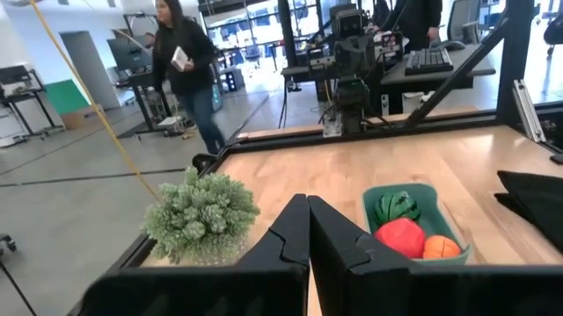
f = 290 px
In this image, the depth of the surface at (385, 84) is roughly 1041 millimeters.
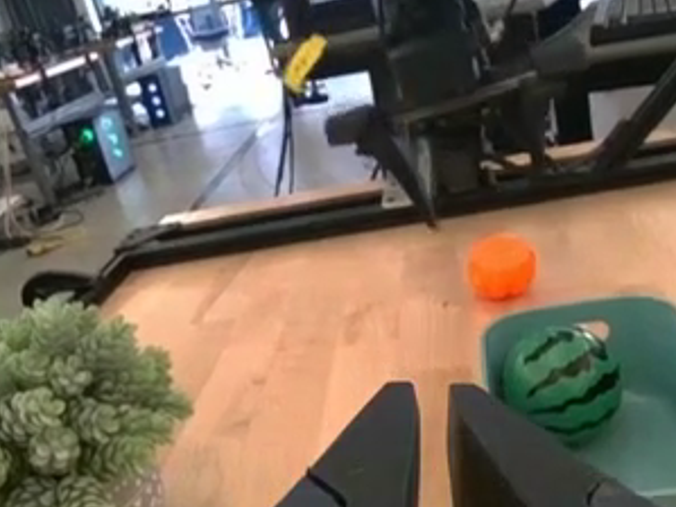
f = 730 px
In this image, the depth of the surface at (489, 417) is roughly 91 millimeters.
